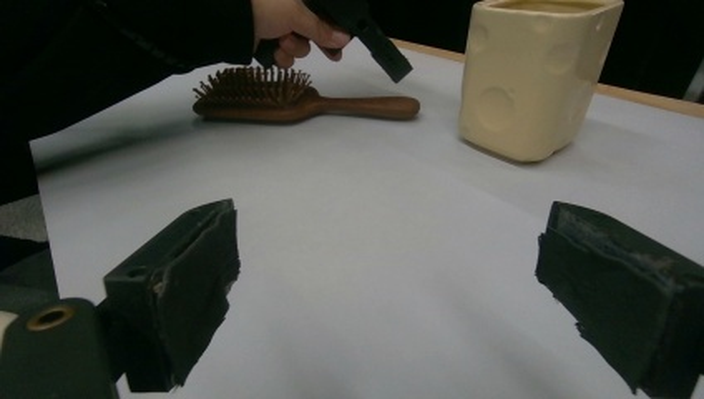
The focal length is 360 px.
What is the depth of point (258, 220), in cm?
25.1
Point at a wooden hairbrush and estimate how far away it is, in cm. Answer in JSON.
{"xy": [249, 93], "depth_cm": 37.4}
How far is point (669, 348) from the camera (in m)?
0.062
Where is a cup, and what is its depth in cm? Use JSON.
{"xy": [538, 40], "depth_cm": 23.1}
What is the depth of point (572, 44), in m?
0.228
